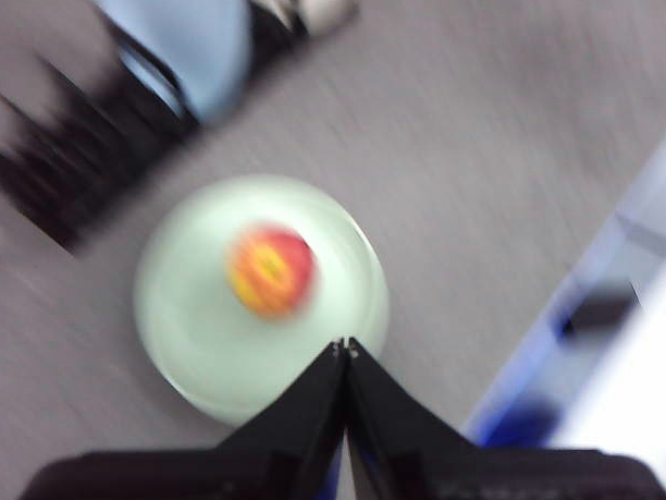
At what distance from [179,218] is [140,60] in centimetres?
15.5

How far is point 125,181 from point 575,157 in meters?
0.44

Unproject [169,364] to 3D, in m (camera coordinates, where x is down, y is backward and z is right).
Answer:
(0.092, -0.403, -0.132)

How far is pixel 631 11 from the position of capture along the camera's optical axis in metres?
0.56

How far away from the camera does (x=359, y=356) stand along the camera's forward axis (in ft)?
0.39

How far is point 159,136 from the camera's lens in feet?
1.66

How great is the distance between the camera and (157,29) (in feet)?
1.65

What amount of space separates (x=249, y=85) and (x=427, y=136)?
0.20 metres

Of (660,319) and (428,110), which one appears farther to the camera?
(428,110)

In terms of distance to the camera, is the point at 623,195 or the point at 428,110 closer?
the point at 623,195

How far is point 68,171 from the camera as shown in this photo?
485 mm

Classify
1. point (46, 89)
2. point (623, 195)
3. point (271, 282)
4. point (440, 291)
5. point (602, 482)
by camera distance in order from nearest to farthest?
point (602, 482) → point (271, 282) → point (440, 291) → point (623, 195) → point (46, 89)

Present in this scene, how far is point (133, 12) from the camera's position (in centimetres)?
50.2

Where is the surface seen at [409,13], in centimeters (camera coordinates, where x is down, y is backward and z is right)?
(-27.5, -57.9, 9.0)

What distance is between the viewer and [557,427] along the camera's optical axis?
378 mm

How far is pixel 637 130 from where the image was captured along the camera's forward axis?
0.49 meters

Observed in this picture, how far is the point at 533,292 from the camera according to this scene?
430 mm

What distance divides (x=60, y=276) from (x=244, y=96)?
0.26m

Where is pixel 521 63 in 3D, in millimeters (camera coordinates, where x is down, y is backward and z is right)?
(-203, -539, 206)

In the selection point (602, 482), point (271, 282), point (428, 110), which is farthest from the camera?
point (428, 110)

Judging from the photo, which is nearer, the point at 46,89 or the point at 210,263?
the point at 210,263

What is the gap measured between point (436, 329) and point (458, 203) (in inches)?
5.03

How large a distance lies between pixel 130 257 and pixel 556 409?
39.5cm
